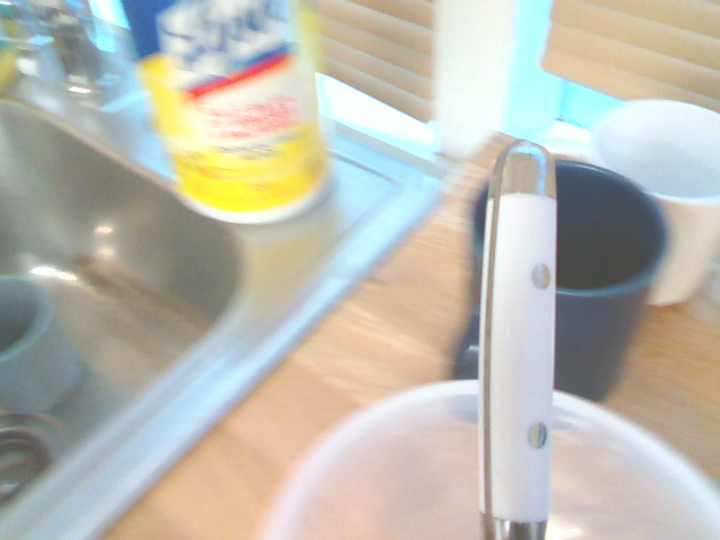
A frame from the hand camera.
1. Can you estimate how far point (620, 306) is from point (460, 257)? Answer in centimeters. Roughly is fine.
16 cm.
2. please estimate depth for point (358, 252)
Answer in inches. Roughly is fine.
17 in.
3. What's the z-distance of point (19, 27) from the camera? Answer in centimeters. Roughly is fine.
56 cm.
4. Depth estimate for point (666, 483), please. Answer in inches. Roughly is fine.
10 in.
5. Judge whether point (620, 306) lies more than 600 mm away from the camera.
No.
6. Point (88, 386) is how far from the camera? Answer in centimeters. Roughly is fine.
59 cm.
